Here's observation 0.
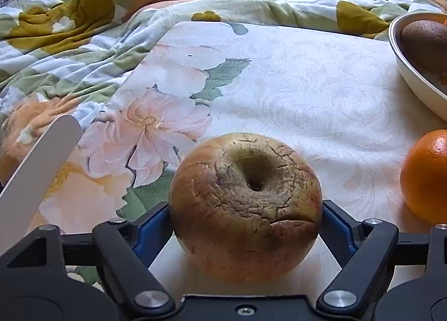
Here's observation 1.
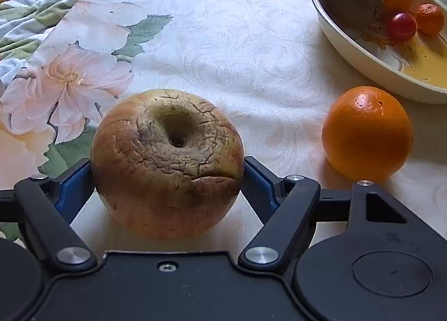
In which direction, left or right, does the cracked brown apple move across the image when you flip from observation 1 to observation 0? Right
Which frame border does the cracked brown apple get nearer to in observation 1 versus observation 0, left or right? Left
